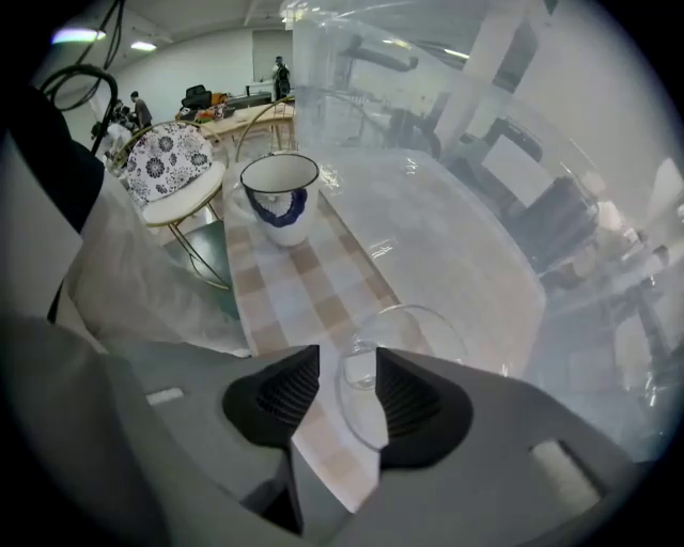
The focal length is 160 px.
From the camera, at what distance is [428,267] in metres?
0.23

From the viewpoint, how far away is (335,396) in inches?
5.38

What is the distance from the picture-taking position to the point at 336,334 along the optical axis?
16.6 centimetres

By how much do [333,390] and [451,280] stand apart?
8.73 inches

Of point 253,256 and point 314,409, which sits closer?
point 314,409

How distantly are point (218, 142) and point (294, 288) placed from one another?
3.28 metres

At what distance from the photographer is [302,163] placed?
6.12 inches

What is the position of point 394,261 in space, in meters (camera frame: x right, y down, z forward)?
(0.069, -0.012, 0.224)

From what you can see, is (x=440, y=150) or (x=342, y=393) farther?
(x=440, y=150)

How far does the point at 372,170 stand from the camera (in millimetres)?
334

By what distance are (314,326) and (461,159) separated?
0.54m

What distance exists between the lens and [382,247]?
9.14 inches

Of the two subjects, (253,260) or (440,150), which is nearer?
(253,260)

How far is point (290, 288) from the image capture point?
181 millimetres

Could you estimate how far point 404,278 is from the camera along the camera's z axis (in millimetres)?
213

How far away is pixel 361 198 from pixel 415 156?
13.12 inches

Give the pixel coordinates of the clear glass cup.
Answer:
(416,329)

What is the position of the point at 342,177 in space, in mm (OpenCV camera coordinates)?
(-8, -185, 301)
